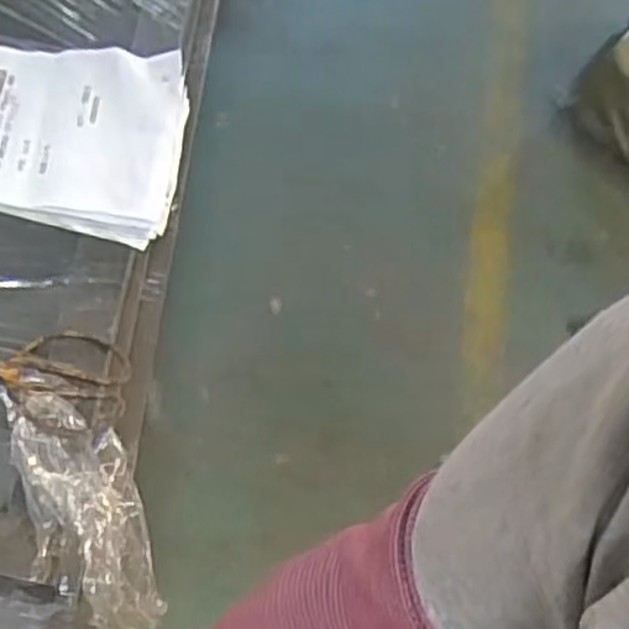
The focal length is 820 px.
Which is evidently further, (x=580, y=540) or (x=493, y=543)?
(x=493, y=543)

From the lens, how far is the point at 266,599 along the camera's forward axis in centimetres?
40.8

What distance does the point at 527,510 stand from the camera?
259mm

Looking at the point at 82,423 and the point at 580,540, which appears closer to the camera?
the point at 580,540

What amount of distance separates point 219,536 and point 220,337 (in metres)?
0.40

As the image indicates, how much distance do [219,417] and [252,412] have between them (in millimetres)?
65

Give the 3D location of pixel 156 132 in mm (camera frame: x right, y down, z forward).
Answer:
(-159, -173, 835)

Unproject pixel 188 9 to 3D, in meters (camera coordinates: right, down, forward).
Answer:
(-0.153, -0.343, 1.020)

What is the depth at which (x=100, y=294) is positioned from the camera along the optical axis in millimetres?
732

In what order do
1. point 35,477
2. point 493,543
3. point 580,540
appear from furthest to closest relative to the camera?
point 35,477, point 493,543, point 580,540

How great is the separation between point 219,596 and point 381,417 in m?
0.49

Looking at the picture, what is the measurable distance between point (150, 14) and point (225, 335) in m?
0.72

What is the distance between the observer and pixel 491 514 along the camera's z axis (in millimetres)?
275

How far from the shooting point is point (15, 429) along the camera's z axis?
632 millimetres

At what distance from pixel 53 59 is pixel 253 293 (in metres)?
0.86

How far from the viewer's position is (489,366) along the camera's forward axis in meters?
1.84

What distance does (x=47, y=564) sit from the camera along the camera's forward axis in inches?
22.57

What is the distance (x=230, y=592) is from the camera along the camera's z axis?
55.78 inches

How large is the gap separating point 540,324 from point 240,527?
2.789 ft

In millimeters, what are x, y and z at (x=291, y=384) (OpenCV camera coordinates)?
(-49, 139, 1607)

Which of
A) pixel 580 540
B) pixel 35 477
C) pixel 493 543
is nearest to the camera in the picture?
pixel 580 540

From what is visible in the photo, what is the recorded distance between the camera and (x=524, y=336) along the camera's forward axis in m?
1.90
